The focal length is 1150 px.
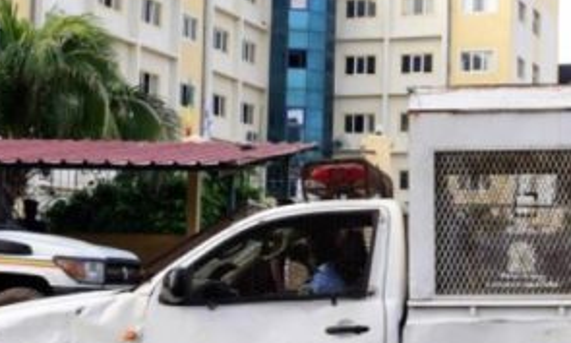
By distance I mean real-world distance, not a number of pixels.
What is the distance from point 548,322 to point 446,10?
61.3 metres

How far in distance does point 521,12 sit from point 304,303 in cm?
6391

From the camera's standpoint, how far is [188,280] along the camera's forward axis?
617 cm

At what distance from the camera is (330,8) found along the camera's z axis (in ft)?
221

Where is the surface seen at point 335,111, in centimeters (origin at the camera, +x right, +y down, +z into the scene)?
(298, -353, 6814)

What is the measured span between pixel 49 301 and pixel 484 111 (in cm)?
260

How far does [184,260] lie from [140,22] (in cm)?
4498

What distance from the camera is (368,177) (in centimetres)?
675

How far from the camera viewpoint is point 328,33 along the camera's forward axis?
6705cm

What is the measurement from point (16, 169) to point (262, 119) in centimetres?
4936

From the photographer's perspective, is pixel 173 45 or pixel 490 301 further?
pixel 173 45

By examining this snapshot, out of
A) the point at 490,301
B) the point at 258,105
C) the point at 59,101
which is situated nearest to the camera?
the point at 490,301

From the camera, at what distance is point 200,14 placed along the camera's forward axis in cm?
5721

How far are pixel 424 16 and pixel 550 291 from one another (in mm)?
61953

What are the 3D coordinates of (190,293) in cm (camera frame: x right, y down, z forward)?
(-51, 65, 616)

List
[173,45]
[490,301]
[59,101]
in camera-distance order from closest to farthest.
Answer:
[490,301], [59,101], [173,45]

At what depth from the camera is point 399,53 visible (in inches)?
2658

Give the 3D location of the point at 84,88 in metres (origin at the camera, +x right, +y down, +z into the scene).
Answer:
(-3.40, -1.40, 19.74)

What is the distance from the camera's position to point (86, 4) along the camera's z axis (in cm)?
4649

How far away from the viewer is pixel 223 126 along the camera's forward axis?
6077cm

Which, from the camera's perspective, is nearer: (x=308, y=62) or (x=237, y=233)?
(x=237, y=233)

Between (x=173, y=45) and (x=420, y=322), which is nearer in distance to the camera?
(x=420, y=322)

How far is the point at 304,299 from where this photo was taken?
6151mm
